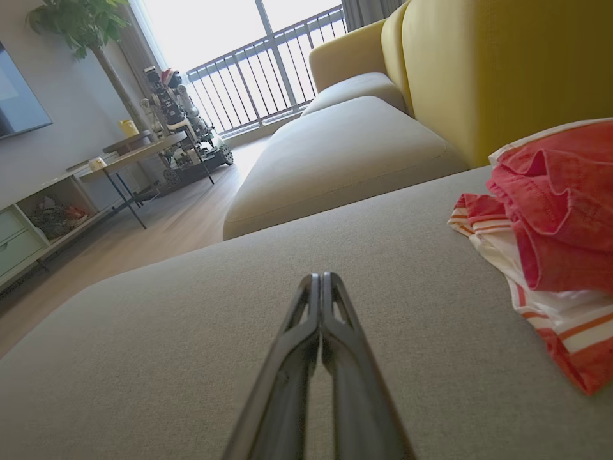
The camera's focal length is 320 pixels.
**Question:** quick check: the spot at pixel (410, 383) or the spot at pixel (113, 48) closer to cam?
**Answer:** The spot at pixel (410, 383).

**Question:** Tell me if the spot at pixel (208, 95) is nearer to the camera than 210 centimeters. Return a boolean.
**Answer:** False

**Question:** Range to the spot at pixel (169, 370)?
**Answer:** About 28 centimeters.

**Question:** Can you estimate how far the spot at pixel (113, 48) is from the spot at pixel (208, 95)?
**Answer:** Estimated: 93 centimeters.

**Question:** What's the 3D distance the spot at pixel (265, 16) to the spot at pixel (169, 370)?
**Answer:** It's about 343 centimeters.

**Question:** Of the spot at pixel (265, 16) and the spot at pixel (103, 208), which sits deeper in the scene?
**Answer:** The spot at pixel (265, 16) is the more distant one.

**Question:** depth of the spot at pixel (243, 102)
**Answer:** 329 centimeters or so.

